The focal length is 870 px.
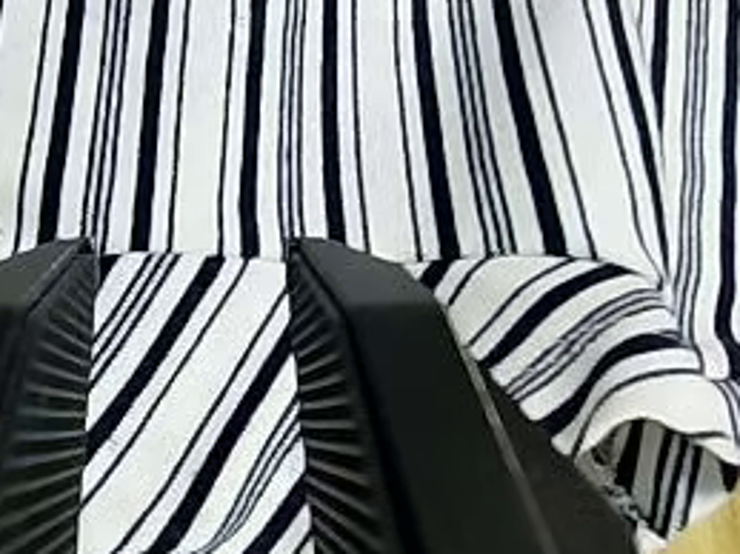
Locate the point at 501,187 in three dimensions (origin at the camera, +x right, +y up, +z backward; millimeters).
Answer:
(25, 18, -179)

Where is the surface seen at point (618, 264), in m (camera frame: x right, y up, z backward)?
(0.046, 0.003, -0.178)

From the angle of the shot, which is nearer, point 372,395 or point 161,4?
point 372,395

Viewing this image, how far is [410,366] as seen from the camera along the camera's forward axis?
7.0 cm

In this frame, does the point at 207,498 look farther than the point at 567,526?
Yes

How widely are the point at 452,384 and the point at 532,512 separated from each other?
1.1 cm

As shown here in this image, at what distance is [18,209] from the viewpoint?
0.478 ft

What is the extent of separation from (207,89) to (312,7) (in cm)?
3.0

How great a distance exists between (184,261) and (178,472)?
3.7cm

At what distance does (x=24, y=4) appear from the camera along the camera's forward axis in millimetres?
155

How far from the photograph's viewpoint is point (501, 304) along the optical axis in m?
0.169

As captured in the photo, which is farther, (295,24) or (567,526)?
(295,24)

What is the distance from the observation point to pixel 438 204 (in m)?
0.175

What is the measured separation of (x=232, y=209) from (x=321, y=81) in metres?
0.034

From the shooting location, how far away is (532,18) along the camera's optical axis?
19.1 centimetres

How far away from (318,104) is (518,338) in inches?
2.28

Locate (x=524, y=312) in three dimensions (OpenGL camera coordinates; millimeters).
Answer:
(27, -6, -167)

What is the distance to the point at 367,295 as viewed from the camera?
3.10 inches

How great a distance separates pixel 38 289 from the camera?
3.00 inches

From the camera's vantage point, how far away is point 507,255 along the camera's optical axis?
0.174m
